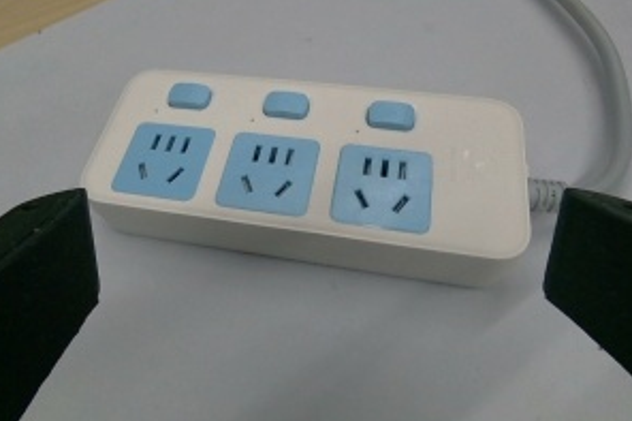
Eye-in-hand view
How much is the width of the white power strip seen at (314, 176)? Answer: 2.9 in
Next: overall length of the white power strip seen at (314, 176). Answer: 6.6 in
